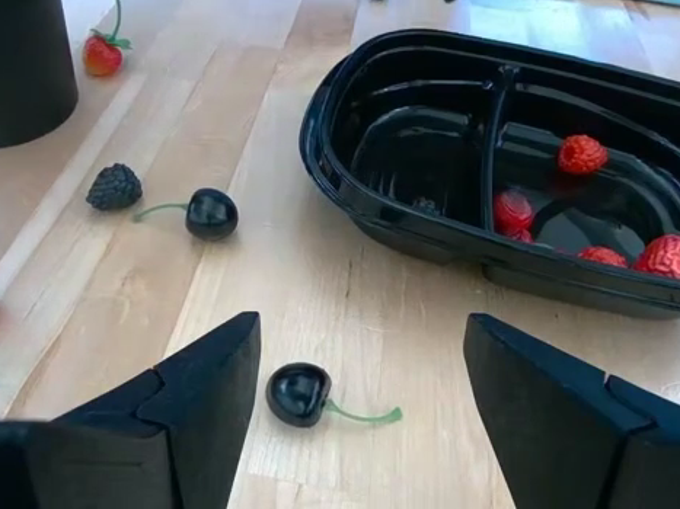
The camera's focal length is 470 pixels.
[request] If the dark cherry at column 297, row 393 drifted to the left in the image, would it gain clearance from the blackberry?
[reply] no
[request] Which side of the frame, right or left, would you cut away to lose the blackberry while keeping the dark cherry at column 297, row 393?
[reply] left
